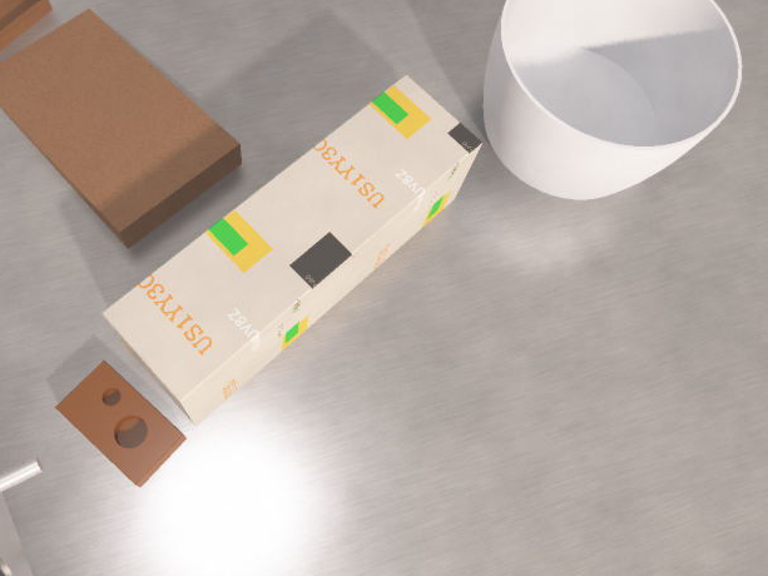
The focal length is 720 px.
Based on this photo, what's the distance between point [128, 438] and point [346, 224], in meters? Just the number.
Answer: 0.168
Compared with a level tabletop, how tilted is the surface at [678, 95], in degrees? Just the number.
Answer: 79
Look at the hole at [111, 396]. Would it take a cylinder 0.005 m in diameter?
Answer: Yes
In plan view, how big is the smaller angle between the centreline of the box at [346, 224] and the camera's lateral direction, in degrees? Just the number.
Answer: 45
